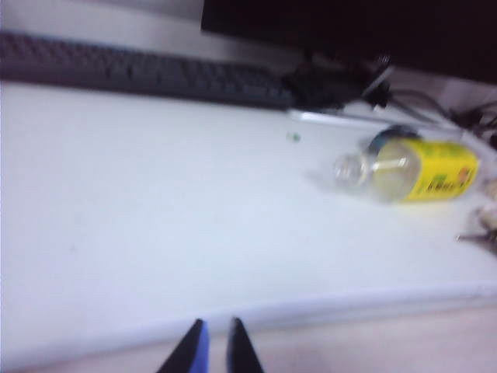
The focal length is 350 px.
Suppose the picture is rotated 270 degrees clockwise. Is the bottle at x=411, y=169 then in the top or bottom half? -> top
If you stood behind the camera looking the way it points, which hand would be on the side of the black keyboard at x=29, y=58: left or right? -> left
